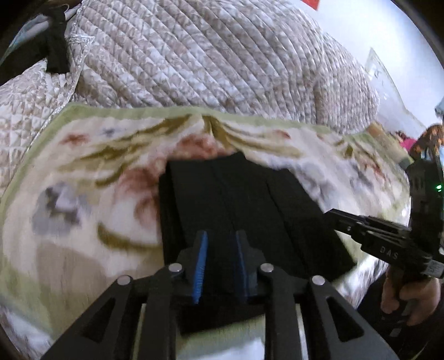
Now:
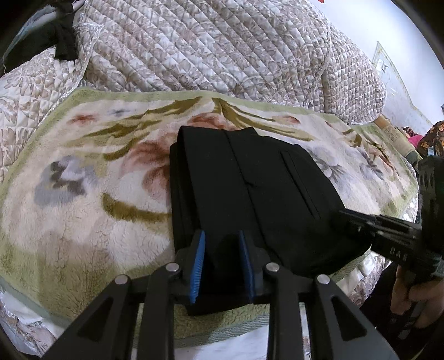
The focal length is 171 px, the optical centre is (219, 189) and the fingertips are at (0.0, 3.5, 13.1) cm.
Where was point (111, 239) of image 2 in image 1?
[108, 270]
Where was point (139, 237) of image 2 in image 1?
[133, 268]
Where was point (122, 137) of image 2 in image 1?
[113, 161]
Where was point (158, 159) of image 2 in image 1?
[148, 187]
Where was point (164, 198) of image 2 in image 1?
[155, 230]
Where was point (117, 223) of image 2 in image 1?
[113, 254]
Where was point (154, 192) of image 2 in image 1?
[145, 223]
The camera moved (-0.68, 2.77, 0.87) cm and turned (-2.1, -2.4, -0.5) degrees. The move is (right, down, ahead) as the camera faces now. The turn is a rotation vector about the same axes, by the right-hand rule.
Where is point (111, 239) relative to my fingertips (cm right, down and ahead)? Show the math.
In image 1: (108, 270)
Lens distortion: too large to triangulate
Estimated depth: about 12.1 cm
Right of the camera: about -9.3 cm
Down from the camera: about 4.3 cm
From the fingertips = (right, down, depth) - fingertips = (-9.3, 4.3, 12.1) - (0.0, 3.5, 13.1) = (-9.3, 0.8, -1.0) cm
Between the fingers? no
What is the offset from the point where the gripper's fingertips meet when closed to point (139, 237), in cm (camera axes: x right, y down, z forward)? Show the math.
In image 1: (133, 268)
Lens distortion: too large to triangulate
Estimated depth: about 13.1 cm
Right of the camera: about -6.8 cm
Down from the camera: about 4.1 cm
From the fingertips = (right, down, depth) - fingertips = (-6.8, 4.1, 13.1) - (0.0, 3.5, 13.1) = (-6.8, 0.6, 0.0) cm
Between the fingers? no
